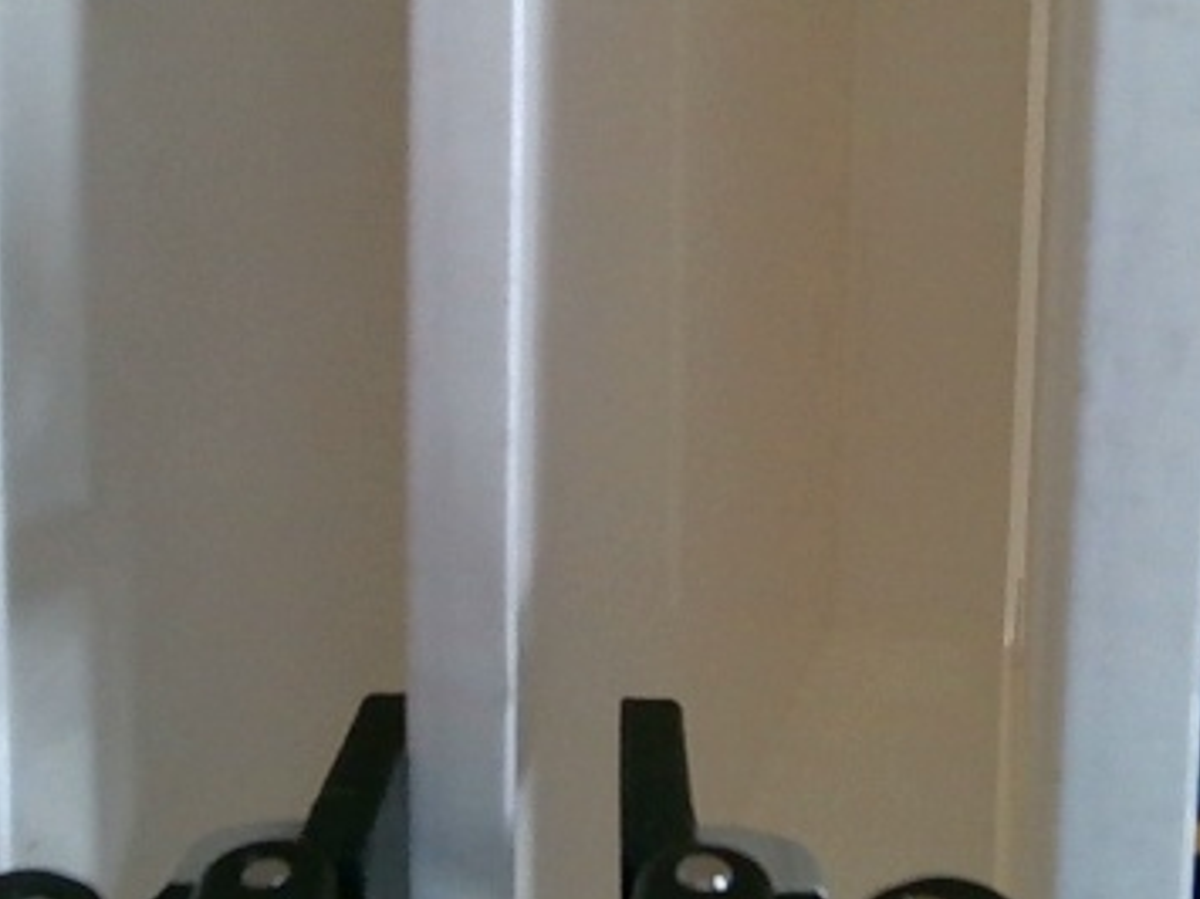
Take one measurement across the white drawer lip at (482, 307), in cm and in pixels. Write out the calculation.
Physical size ~ 1.3 cm
Edge pixels: (409, 306), (534, 308)
Apparent size = sqrt((534 - 409)**2 + (308 - 306)**2) = 125 px
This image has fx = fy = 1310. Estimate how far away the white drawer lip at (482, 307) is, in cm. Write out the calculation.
Distance from the camera = focal length * physical size / apparent size = 1310 * 1.3 / 125 = 13.6 cm
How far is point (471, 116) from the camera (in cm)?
13.2
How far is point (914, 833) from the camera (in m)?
0.34
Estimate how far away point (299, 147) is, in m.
0.22
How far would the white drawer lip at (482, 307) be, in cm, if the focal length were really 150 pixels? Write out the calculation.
Distance from the camera = focal length * physical size / apparent size = 150 * 1.3 / 125 = 1.6 cm
